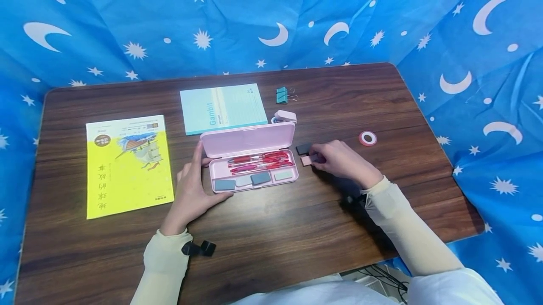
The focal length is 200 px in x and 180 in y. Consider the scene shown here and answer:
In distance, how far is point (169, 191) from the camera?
44.7 cm

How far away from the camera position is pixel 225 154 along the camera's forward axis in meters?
0.477

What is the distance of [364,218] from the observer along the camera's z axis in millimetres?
478

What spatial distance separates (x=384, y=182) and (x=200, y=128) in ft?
1.409

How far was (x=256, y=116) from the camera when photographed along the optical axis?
54.5cm

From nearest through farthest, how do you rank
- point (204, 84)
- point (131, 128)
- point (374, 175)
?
1. point (374, 175)
2. point (131, 128)
3. point (204, 84)

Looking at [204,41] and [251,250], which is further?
[204,41]

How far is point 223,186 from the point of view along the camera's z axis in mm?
468

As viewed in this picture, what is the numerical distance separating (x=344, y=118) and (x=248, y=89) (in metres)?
0.288

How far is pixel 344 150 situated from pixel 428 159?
307 millimetres

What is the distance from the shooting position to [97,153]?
1.505 feet

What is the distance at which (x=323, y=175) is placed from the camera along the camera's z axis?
506 mm

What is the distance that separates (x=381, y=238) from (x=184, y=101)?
60.9 centimetres

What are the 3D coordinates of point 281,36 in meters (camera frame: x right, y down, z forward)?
(0.032, -0.310, 0.491)

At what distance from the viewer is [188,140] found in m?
0.510

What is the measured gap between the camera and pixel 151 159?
470 mm

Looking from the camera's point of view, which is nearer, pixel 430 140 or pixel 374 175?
pixel 374 175

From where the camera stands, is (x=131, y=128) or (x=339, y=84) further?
(x=339, y=84)

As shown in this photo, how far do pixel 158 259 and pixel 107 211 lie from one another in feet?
0.569

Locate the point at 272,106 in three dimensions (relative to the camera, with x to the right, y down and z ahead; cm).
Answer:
(1.2, -14.0, 56.5)

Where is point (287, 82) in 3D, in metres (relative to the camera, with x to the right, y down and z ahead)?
(0.058, -0.234, 0.610)

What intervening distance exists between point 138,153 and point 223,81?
0.306 m

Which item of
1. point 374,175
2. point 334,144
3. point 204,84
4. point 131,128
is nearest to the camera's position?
point 374,175
